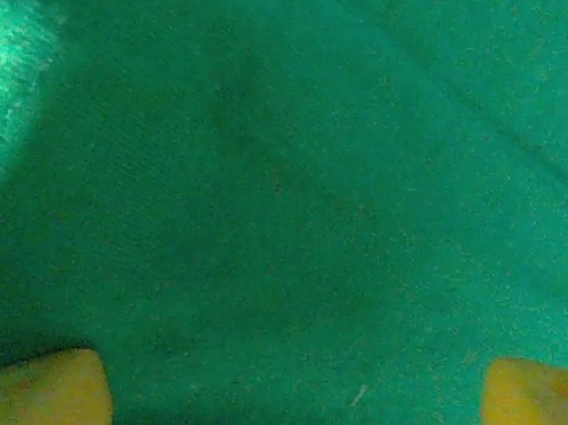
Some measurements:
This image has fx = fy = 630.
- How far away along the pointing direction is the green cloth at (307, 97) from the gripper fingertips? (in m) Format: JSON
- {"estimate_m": 0.022}
